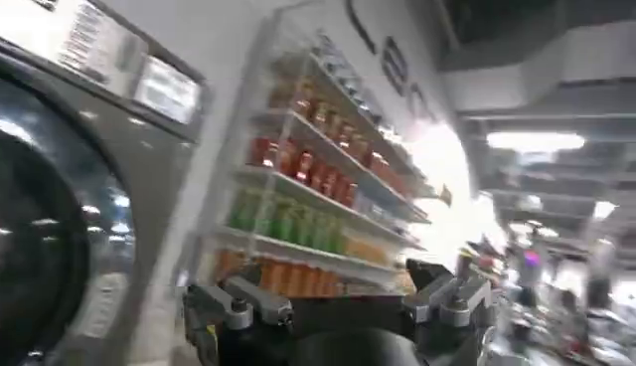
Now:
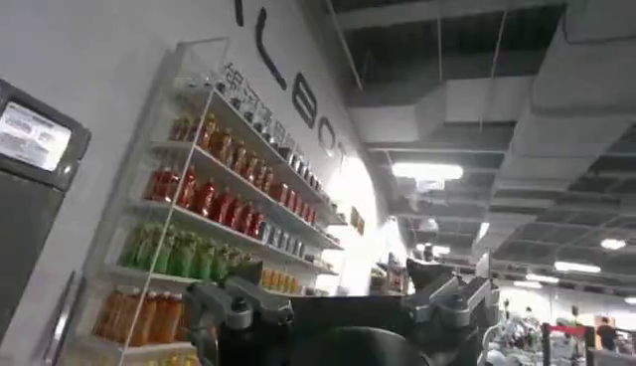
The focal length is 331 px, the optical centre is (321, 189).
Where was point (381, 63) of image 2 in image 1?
[481, 18]
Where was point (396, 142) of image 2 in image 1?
[495, 109]
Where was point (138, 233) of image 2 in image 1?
[242, 197]
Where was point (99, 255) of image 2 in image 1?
[210, 215]
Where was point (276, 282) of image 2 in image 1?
[366, 253]
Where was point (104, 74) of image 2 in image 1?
[211, 45]
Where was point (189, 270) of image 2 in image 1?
[288, 233]
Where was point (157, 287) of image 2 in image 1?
[261, 248]
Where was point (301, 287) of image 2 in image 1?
[389, 260]
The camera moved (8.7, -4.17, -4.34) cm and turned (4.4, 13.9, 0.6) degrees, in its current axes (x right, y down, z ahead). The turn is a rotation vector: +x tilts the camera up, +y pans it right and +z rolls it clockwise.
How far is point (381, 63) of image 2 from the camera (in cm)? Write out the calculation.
Match in image 1: (481, 18)
Lens distortion: small
Corrected for the turn = (481, 18) rotated by (-4.4, -13.9, -0.6) degrees = (386, 60)
Shift in x = 386 - 381 = 5 px, too small to triangulate
Depth by eye ≈ 465.8 cm
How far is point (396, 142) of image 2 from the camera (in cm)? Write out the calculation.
Match in image 1: (495, 109)
Lens distortion: small
Corrected for the turn = (495, 109) rotated by (-4.4, -13.9, -0.6) degrees = (400, 140)
Shift in x = 400 - 396 = 4 px, too small to triangulate
Depth by eye ≈ 534.2 cm
